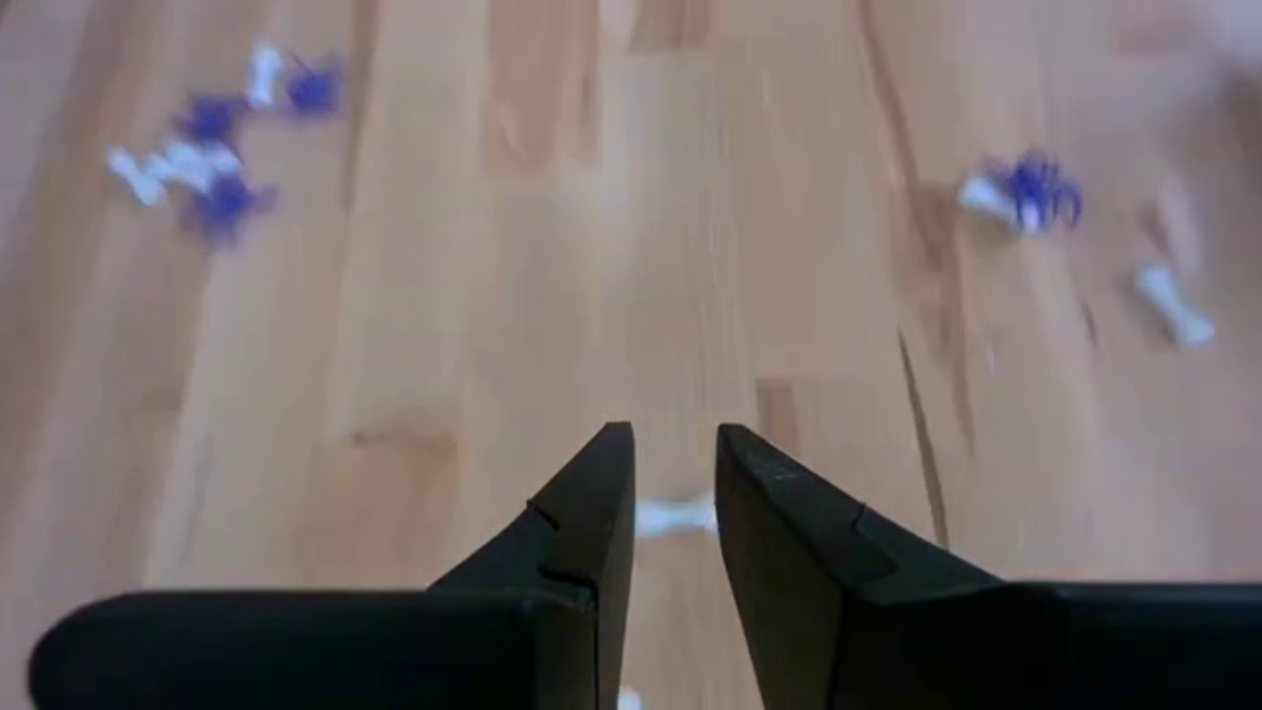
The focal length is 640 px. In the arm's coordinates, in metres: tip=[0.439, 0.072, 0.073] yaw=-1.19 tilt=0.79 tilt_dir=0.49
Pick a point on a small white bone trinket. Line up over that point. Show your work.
Small white bone trinket: pixel (677, 517)
Going straight down, the gripper lands at: (695, 527)
Error right in the image ≈ -0.005 m
Error up in the image ≈ 0.003 m
Image right, in the arm's axes = (cos(yaw), sin(yaw)) = (cos(-1.19), sin(-1.19)) = (0.372, -0.928)
Image up, in the arm's axes = (-sin(yaw), cos(yaw)) = (0.928, 0.372)
Move = error right * image right + error up * image up = -0.005 * (0.372, -0.928) + 0.003 * (0.928, 0.372) = (0.001, 0.006) m
Target = tip + move = (0.439, 0.072) + (0.001, 0.006) = (0.440, 0.078) m
Length of the move = sqrt(0.001^2 + 0.006^2) = 0.006 m
Lined up already (within 0.02 m)? 0.006 < 0.02, so yes
